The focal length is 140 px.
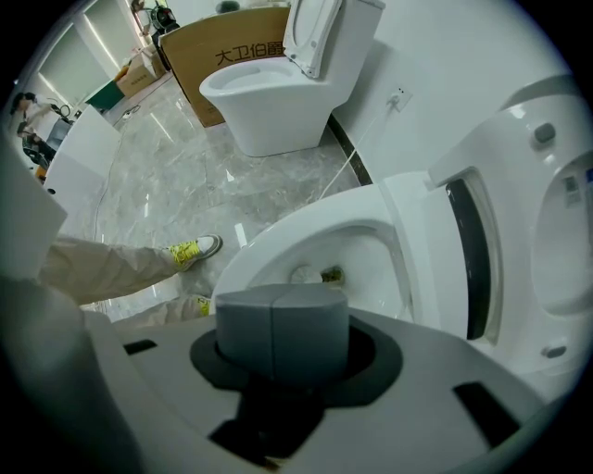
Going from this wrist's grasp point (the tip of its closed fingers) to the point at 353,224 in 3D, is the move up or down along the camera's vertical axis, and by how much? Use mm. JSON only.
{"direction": "up", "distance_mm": 72}

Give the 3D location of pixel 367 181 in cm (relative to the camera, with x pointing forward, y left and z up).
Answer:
(62.7, -36.0, 26.4)

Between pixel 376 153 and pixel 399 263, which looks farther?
pixel 376 153

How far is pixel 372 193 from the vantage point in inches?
9.48

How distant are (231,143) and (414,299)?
1007 millimetres

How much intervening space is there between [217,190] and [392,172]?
790 millimetres

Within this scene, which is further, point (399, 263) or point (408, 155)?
point (408, 155)

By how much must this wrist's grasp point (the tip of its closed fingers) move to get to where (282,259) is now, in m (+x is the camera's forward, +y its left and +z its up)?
(0.114, 0.014, 0.013)

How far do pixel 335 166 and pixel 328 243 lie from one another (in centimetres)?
55.2

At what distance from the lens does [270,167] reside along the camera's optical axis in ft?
2.19

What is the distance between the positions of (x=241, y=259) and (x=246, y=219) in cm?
44.2

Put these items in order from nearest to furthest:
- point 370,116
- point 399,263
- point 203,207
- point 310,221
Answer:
1. point 310,221
2. point 399,263
3. point 370,116
4. point 203,207

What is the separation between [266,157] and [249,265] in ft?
2.16

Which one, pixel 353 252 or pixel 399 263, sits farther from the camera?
pixel 353 252

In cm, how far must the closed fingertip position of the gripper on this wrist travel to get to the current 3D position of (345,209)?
18.3

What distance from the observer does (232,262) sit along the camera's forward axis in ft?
0.67

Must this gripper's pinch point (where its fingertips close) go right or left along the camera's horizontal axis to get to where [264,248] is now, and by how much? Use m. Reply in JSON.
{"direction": "left", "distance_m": 0.040}

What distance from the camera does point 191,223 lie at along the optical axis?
0.59m

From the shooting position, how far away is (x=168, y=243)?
561mm

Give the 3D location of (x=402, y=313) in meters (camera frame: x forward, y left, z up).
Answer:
(0.251, -0.249, -0.183)

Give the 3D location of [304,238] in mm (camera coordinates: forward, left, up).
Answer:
(218, -14, -6)

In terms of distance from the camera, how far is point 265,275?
22.1 cm

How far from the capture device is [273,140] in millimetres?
571

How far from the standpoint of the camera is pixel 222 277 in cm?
19.9

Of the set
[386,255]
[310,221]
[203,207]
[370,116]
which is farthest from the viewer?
[203,207]

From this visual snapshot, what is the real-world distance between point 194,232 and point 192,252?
14.0 cm

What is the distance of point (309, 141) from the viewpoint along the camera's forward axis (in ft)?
2.09
